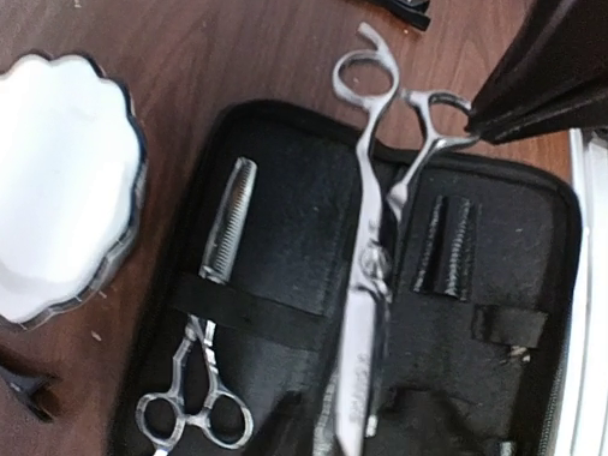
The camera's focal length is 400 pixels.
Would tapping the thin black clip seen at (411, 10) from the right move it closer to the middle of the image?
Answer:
yes
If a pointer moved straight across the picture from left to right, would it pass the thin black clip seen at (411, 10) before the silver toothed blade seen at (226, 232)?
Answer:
no
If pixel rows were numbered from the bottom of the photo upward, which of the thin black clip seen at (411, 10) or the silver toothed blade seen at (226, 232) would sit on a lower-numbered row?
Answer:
the silver toothed blade
